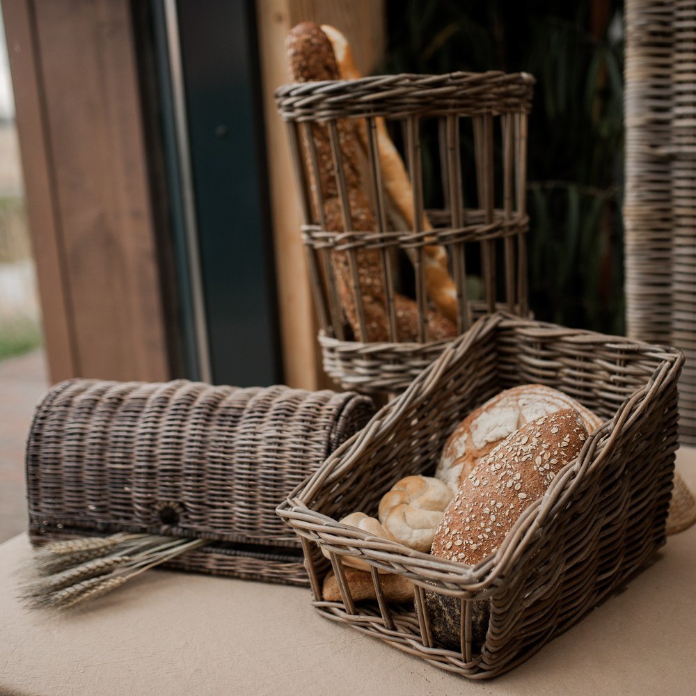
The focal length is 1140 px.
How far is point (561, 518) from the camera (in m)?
1.034
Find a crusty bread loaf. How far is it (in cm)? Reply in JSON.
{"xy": [325, 189], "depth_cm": 146.9}
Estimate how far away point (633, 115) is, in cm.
163.7
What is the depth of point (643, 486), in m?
1.168
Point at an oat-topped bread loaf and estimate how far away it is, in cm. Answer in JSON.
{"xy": [499, 504], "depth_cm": 107.5}
